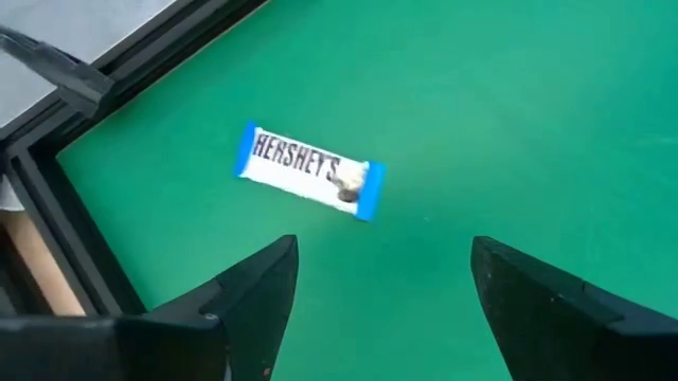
Query: Do you think the surface at column 257, row 330 or the surface at column 453, row 175 is closer to the camera? Answer in a sentence.
Result: Of the surface at column 257, row 330 and the surface at column 453, row 175, the camera is closer to the surface at column 257, row 330.
Query: So how far is the surface at column 416, row 72 from the surface at column 348, row 345? Answer in a sentence.
Result: A string stretched from the surface at column 416, row 72 to the surface at column 348, row 345 would measure 16.3 cm.
Query: Is the surface at column 285, row 291 or is the surface at column 109, row 156 the farther one from the camera? Answer in a sentence.
Result: Comparing the surface at column 109, row 156 and the surface at column 285, row 291, the more distant object is the surface at column 109, row 156.
Query: how far is the surface at column 466, row 233 from the surface at column 285, row 291 in real life
Answer in a sentence.
Result: The distance of the surface at column 285, row 291 from the surface at column 466, row 233 is about 13.1 cm.
